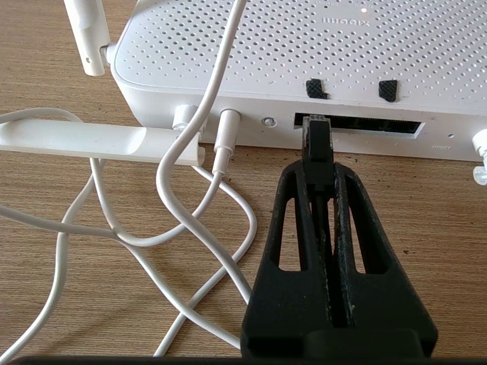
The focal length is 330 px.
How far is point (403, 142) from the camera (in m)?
0.15
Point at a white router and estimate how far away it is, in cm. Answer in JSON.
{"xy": [430, 75], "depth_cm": 14.2}
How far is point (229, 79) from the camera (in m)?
0.14
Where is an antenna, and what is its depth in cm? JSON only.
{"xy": [90, 34], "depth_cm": 14.4}
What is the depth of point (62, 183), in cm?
14.7
